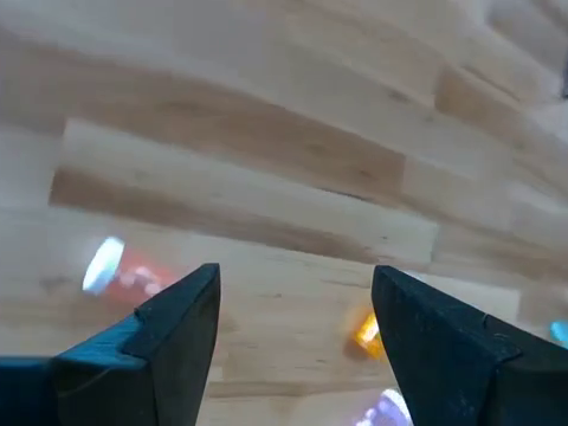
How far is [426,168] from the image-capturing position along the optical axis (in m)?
0.313

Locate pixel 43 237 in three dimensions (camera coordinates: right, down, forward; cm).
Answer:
(-11.9, 1.2, 18.3)

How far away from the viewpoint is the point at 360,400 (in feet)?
0.965

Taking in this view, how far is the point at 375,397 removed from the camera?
0.991 feet

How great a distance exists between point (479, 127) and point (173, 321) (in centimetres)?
34.8

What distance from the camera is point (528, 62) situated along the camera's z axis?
0.373m

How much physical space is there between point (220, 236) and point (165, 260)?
36mm

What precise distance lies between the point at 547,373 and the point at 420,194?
0.890 ft

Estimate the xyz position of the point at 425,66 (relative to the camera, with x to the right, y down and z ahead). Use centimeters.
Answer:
(11.0, -11.4, 30.4)

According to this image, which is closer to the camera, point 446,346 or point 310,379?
point 446,346

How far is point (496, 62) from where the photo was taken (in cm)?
34.9

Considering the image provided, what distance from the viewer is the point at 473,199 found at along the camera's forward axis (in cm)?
34.6

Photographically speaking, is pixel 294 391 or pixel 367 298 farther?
pixel 367 298

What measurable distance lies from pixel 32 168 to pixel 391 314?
0.175m

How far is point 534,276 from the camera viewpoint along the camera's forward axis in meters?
0.404

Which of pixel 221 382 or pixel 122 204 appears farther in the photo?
pixel 221 382

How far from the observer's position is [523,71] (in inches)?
14.59

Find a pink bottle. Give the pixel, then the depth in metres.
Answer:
(124,272), 0.203 metres
